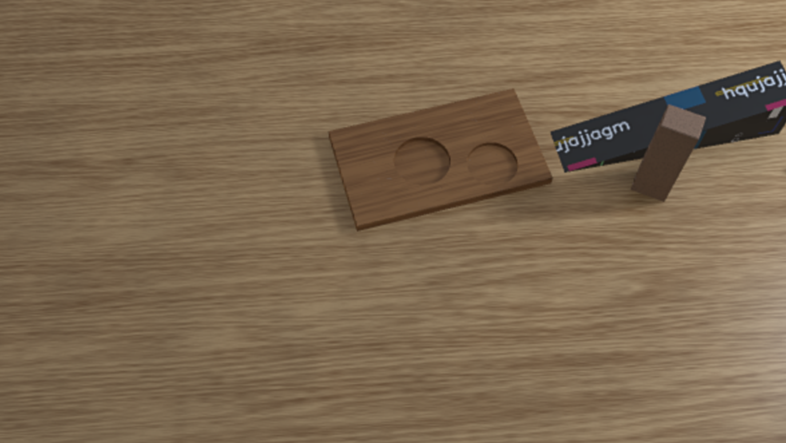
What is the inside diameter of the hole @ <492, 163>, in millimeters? 43 millimeters.
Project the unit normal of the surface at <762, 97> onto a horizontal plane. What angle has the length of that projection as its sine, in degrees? 14 degrees.
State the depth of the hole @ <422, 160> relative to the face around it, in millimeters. 6 millimeters.
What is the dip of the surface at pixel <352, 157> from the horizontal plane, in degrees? 0 degrees.
